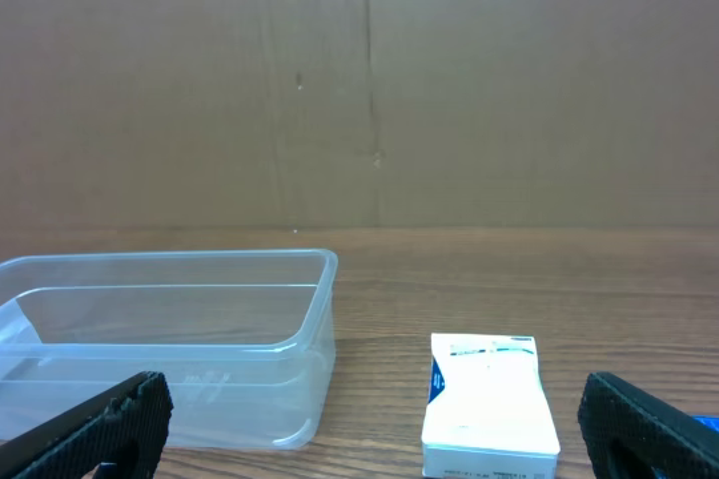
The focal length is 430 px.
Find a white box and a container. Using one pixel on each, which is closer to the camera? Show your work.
White box: pixel (489, 431), depth ≈ 26.0 cm
Container: pixel (69, 321), depth ≈ 42.7 cm
Depths: 26.0 < 42.7
Answer: white box
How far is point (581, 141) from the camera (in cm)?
55.3
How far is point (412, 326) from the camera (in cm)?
42.3
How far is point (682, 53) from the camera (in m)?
0.498
